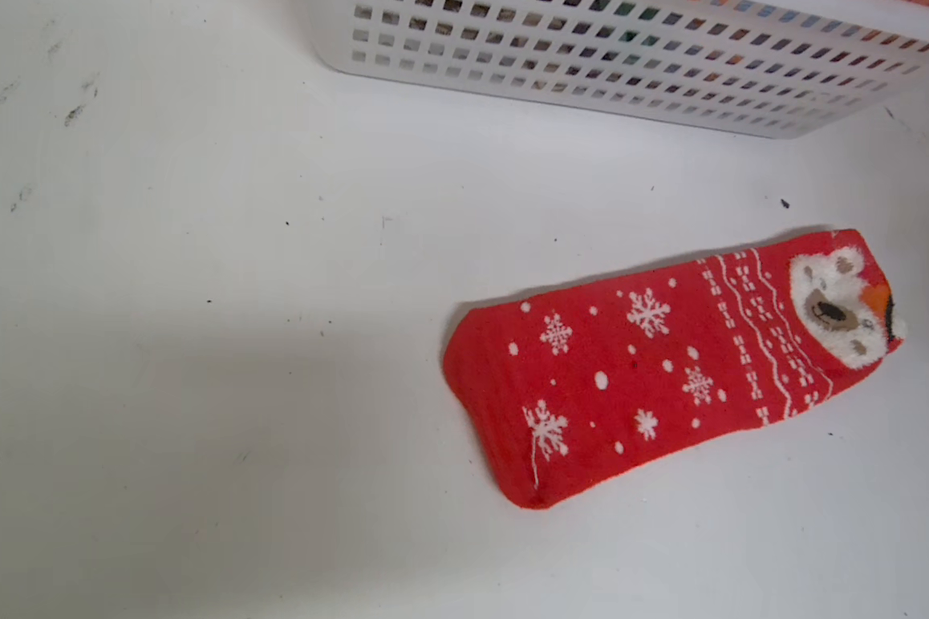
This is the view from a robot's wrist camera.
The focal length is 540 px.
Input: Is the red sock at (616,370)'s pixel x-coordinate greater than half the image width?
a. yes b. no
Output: a
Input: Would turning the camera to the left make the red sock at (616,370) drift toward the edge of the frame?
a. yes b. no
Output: a
